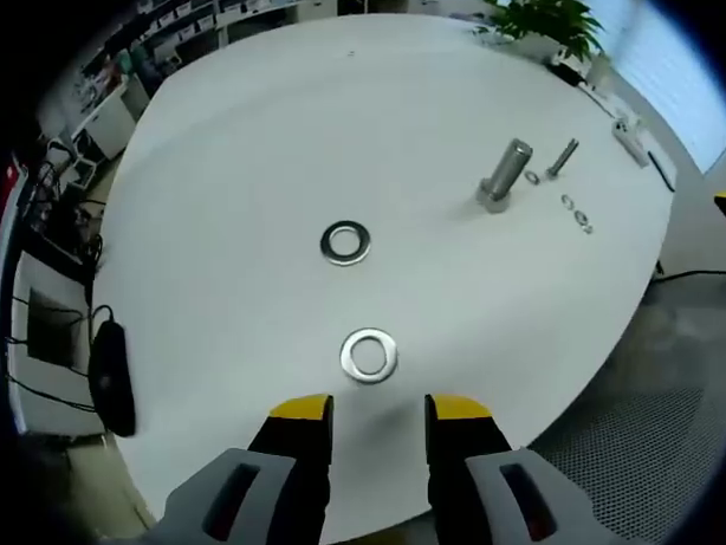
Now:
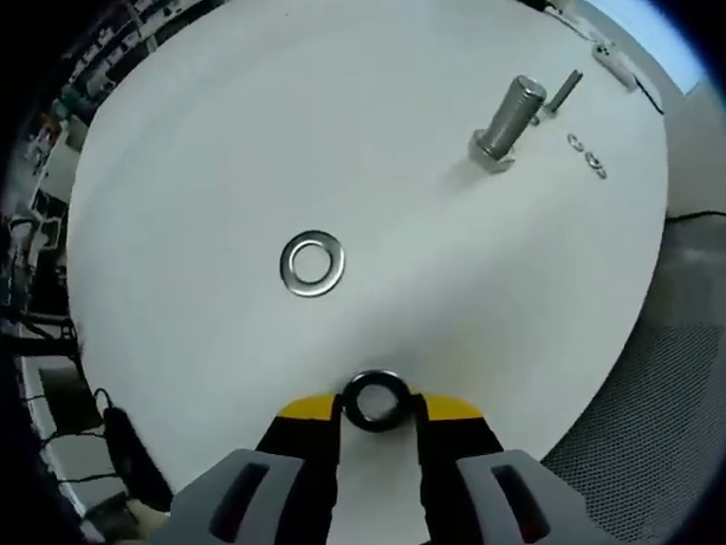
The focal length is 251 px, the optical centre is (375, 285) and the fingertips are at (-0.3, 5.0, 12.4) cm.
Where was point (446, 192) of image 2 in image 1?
[451, 219]
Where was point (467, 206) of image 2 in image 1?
[465, 232]
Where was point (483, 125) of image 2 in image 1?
[488, 175]
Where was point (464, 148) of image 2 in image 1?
[471, 191]
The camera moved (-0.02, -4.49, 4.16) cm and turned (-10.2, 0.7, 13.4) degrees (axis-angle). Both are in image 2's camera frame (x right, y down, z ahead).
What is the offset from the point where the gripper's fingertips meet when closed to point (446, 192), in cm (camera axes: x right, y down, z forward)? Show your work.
Same point in image 1: (451, 219)
Lens distortion: small
With the camera's turn undone = (451, 219) rotated by (10.2, -0.7, -13.4) degrees = (429, 152)
Parallax in y = 152 - 192 = -40 px
Pixels from centre = 152 - 285 = -133 px
Depth = (focal length * move down - pixels from centre * move ahead) / parallax = (251 * (-4.49) - (-133) * 4.16) / (-40) = (-1126.99 - (-553.28)) / (-40) = -573.71 / (-40) = 14.3 cm
Right of the camera ≈ 4.4 cm
Down from the camera ≈ -5.8 cm
From the fingertips = (right, down, depth) - fingertips = (4.4, -5.8, 14.3) - (-0.3, 5.0, 12.4) = (4.7, -10.8, 1.9) cm
Between the fingers? no
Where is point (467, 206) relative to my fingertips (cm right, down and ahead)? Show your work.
Same point in image 1: (465, 232)
Lens distortion: small
With the camera's turn undone = (465, 232) rotated by (10.2, -0.7, -13.4) degrees = (446, 163)
Parallax in y = 163 - 206 = -43 px
Pixels from centre = 163 - 285 = -122 px
Depth = (focal length * move down - pixels from centre * move ahead) / parallax = (251 * (-4.49) - (-122) * 4.16) / (-43) = (-1126.99 - (-507.52)) / (-43) = -619.47 / (-43) = 14.4 cm
Right of the camera ≈ 5.8 cm
Down from the camera ≈ -5.0 cm
From the fingertips = (right, down, depth) - fingertips = (5.8, -5.0, 14.4) - (-0.3, 5.0, 12.4) = (6.1, -10.0, 2.0) cm
Between the fingers? no
